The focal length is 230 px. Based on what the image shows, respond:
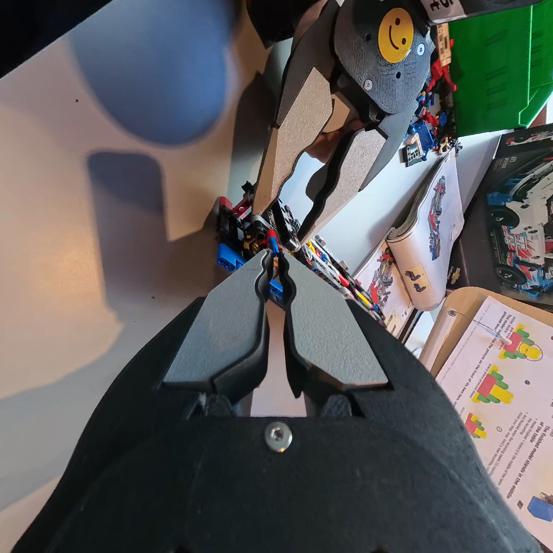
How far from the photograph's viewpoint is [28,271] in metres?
0.16

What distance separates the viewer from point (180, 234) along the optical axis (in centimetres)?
21.0

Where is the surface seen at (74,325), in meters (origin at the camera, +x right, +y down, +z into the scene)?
(-0.154, 0.038, 0.177)

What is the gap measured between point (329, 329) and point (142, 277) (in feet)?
0.58

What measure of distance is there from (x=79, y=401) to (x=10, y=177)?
0.17m

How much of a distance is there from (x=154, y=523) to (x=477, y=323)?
0.53 m

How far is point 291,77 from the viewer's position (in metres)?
0.14

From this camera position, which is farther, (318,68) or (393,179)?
(393,179)

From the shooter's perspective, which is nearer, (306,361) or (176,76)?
(306,361)

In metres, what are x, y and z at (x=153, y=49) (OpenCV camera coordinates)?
(-0.094, -0.173, 0.177)

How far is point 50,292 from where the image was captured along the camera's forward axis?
0.17 meters

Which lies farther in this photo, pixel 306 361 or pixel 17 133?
pixel 17 133

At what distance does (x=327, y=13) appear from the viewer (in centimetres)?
13.3

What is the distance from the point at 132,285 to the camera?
19.5 cm

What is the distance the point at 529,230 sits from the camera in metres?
0.48

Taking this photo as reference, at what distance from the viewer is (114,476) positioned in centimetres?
4.4

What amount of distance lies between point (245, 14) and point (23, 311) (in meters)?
0.30
